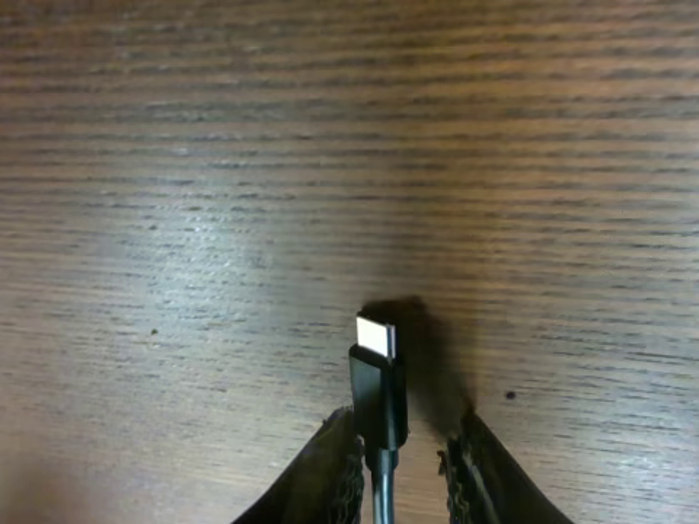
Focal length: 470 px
**Question:** What's the depth of the charger at (380, 384) in this frame? No need to be exact.
**Answer:** approximately 8 centimeters

**Question:** Check the wrist cam and decide if the hand goes up or down to aim at the charger at (380, 384).
**Answer:** up

